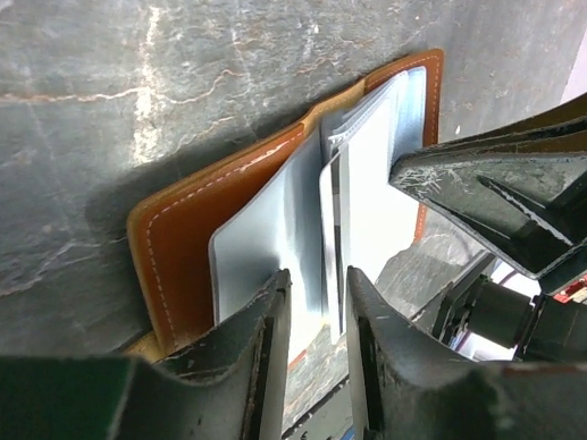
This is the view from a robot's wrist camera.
the spot at 58,212 depth from viewpoint:
0.089 m
estimated depth of the spot at 299,193:
0.145 m
the spot at 558,41 distance to camera:
0.448 m
camera depth of the spot at 287,77:
0.128 m
the spot at 72,117 distance to camera:
0.084 m
the spot at 366,364 distance to camera:
0.085 m
viewer distance to the spot at 6,252:
0.084 m
